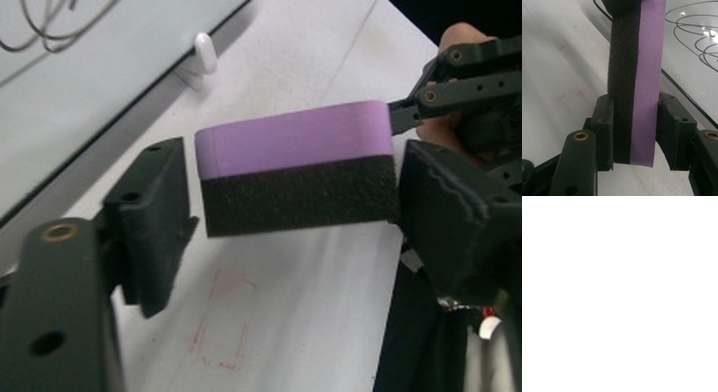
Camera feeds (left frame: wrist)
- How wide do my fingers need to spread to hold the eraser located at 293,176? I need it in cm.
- 3.3 centimetres
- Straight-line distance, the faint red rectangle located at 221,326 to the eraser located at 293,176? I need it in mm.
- 109 millimetres
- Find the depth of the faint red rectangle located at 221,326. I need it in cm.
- 17.8 centimetres
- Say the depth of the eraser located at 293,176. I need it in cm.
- 10.0 centimetres
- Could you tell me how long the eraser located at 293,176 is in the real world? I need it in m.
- 0.054 metres
